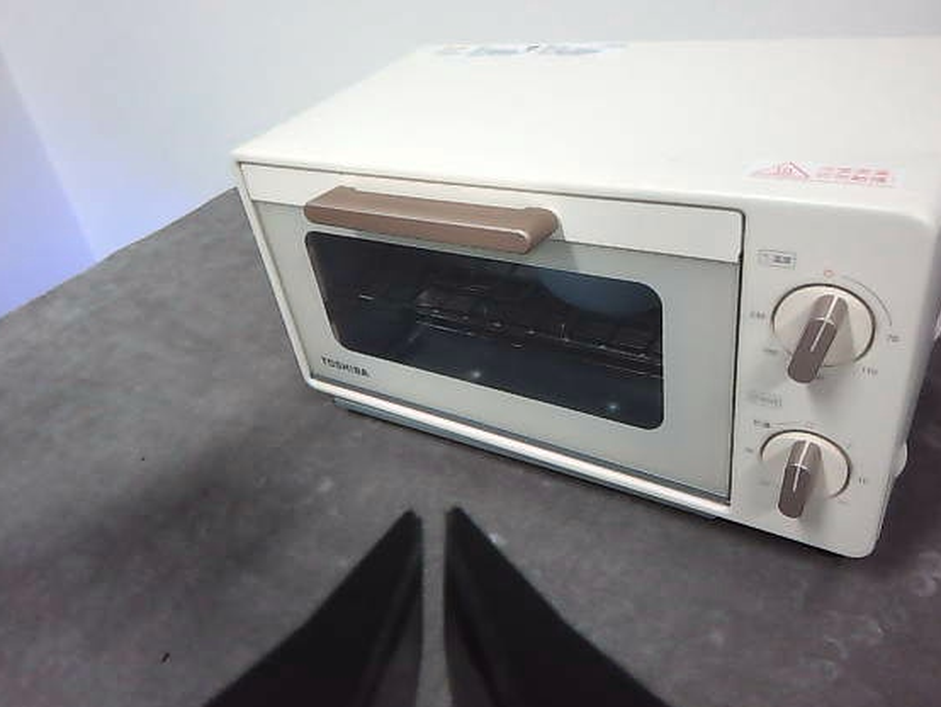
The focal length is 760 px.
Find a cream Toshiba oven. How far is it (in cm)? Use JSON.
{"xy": [641, 267], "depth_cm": 33.6}
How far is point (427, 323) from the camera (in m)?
0.472
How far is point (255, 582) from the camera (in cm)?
44.1
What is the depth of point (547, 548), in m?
0.427
